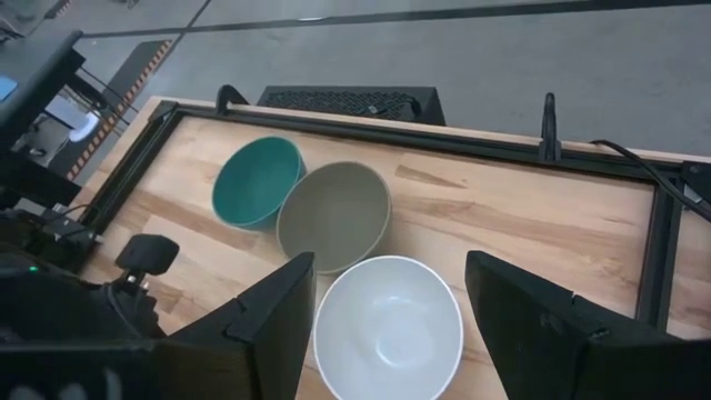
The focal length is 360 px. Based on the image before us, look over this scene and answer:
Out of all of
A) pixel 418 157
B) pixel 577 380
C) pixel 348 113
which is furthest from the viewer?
pixel 348 113

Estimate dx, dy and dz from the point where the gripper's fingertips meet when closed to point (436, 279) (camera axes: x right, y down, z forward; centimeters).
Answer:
(6.8, 5.8, 24.6)

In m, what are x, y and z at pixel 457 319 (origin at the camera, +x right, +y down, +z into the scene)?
(0.095, 0.111, 0.339)

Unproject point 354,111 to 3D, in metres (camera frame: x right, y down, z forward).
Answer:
(-0.003, -0.247, 0.990)

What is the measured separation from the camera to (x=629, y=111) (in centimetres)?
130.6

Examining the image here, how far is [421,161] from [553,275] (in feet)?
0.728

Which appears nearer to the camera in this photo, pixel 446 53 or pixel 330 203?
pixel 330 203

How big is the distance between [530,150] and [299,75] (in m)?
1.956

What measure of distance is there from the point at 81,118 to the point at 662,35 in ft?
12.196

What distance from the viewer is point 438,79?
174.5 cm

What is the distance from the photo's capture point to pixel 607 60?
1.451 metres

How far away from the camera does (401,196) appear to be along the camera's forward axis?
49.9 cm

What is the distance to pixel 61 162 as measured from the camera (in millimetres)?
2731

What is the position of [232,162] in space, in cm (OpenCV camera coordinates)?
(-19.2, -6.1, 56.2)

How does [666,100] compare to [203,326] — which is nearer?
[203,326]

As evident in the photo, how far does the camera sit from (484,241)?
16.81 inches

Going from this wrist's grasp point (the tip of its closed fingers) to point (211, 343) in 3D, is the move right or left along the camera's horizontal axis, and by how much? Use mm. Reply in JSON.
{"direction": "left", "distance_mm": 33}

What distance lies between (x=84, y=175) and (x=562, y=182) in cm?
314.5

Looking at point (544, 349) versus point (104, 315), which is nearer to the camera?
point (544, 349)

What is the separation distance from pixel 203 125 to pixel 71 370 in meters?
0.806

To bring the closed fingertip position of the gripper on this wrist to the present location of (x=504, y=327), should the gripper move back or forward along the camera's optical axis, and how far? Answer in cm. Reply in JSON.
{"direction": "back", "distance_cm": 2.5}

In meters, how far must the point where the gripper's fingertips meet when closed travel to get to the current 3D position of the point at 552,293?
0.046

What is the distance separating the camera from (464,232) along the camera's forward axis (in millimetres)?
441

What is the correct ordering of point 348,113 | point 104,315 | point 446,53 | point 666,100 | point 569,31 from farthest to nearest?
point 446,53 → point 569,31 → point 666,100 → point 348,113 → point 104,315

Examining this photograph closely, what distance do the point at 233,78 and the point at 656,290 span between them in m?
2.559

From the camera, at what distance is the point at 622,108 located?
132.2cm

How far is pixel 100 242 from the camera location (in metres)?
0.703
